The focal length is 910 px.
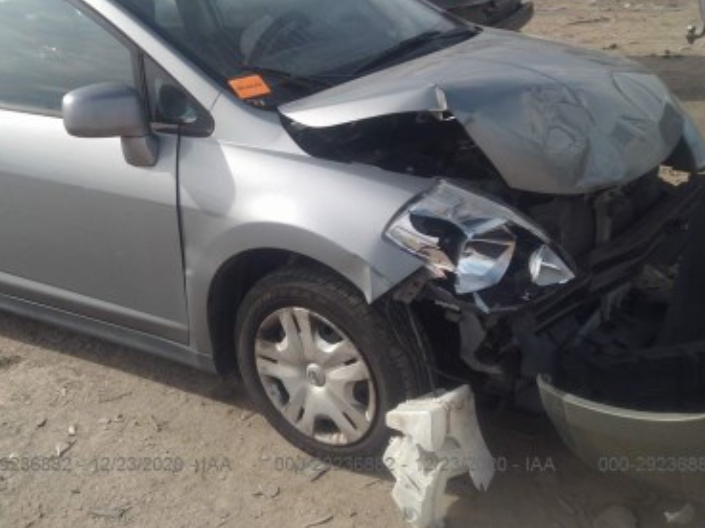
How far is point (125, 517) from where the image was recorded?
3.04m

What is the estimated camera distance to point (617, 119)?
3098 mm

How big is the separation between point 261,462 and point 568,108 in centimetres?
160

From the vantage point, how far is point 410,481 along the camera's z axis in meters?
2.77

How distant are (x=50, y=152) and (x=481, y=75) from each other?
160 cm

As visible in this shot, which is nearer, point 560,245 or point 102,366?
point 560,245

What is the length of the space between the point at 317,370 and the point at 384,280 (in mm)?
522

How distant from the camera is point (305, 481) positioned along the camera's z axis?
3139 millimetres

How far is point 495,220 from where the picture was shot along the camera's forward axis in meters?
2.70

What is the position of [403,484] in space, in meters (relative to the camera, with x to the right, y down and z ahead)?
(0.15, 0.66, 2.80)

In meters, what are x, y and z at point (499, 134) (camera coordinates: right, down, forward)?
(0.43, -0.39, 2.77)

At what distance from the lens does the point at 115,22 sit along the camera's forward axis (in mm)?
3161

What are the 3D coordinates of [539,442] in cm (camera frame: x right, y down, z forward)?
(63, 61, 323)

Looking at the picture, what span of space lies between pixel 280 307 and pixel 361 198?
49 cm

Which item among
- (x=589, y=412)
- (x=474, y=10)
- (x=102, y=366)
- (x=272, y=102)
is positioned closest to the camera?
(x=589, y=412)

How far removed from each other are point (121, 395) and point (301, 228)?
4.57 ft

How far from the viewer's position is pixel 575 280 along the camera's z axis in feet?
9.43

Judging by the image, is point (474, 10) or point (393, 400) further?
point (474, 10)

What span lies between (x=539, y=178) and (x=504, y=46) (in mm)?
975

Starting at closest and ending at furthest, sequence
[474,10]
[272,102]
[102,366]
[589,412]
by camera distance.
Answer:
1. [589,412]
2. [272,102]
3. [102,366]
4. [474,10]

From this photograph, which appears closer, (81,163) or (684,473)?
(684,473)

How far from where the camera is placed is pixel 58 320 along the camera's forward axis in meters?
3.68

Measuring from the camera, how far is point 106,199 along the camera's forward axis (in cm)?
322
